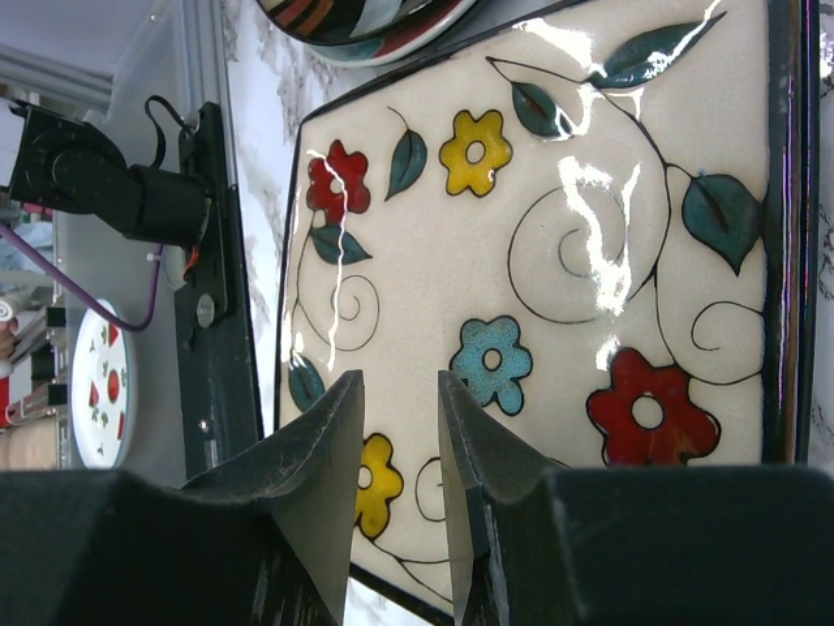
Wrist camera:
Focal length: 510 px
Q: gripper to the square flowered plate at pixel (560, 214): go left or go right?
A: I'd say right.
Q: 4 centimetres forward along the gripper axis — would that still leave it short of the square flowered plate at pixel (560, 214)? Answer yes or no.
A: yes
